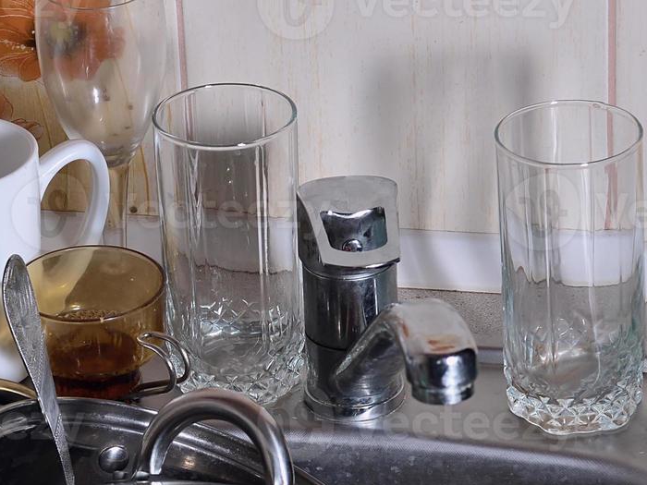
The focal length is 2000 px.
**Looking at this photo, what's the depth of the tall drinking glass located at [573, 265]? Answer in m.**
0.891 m.

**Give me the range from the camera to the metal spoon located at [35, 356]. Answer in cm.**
85.6 cm.

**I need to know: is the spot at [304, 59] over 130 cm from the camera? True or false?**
False.

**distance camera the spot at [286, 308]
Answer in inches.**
37.7 in.

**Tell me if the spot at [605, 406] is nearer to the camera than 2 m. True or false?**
True.

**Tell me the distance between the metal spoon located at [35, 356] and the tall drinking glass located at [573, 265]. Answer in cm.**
24.4 cm.

